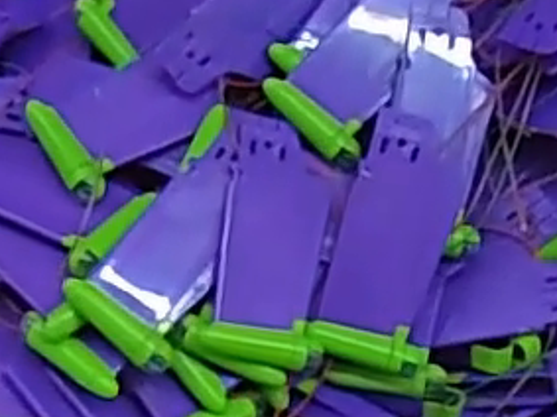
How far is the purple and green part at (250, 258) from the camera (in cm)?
39.1
